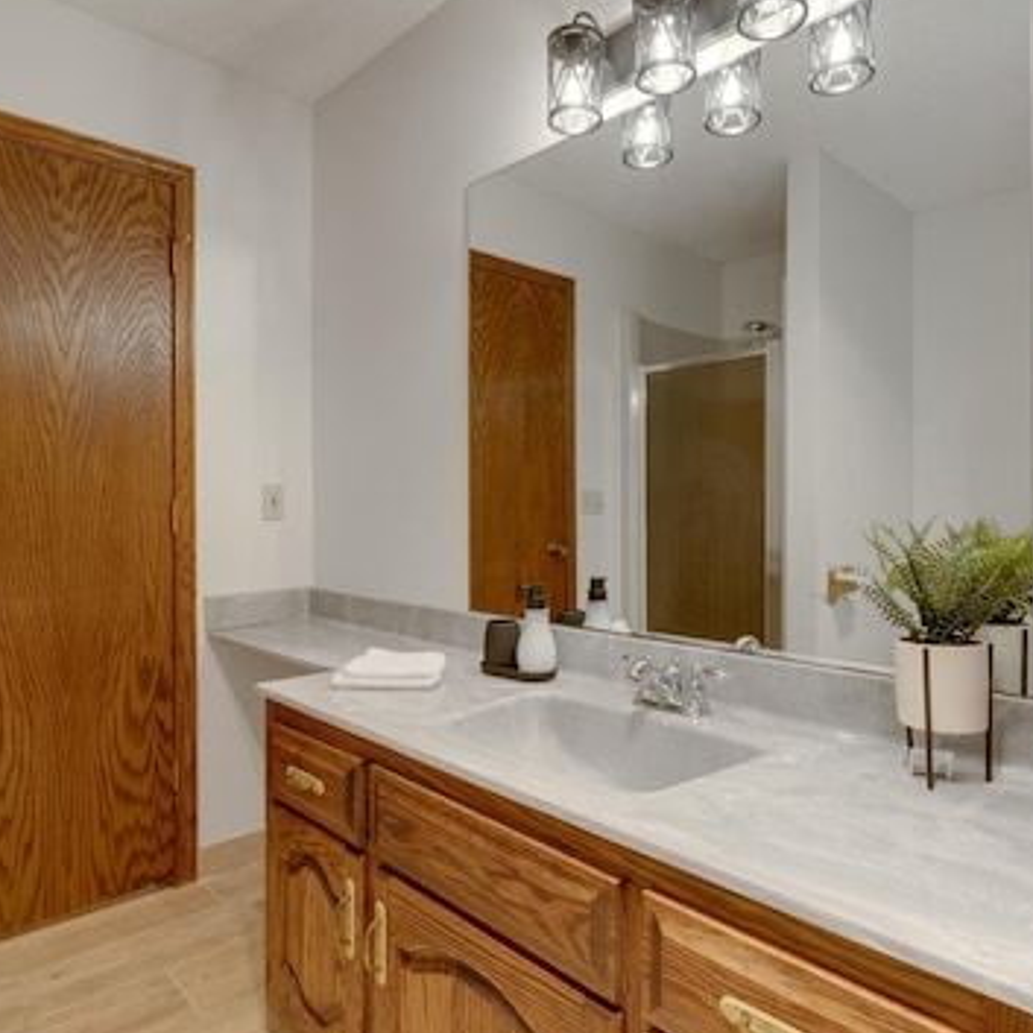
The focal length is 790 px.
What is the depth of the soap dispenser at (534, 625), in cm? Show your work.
Edges: (536, 584), (536, 679)
Actual span ≈ 20.8 cm
Span in pixels = 679 − 584 = 95 px
Distance from the camera = focal length × actual span ÷ span in pixels = 790 × 20.8 ÷ 95 = 173.0 cm
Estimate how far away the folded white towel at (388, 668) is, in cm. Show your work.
Edges: (336, 670), (444, 672)
Actual span ≈ 22.7 cm
Span in pixels = √((444 − 336)² + (672 − 670)²) = 108 px
Distance from the camera = focal length × actual span ÷ span in pixels = 790 × 22.7 ÷ 108 = 166.0 cm
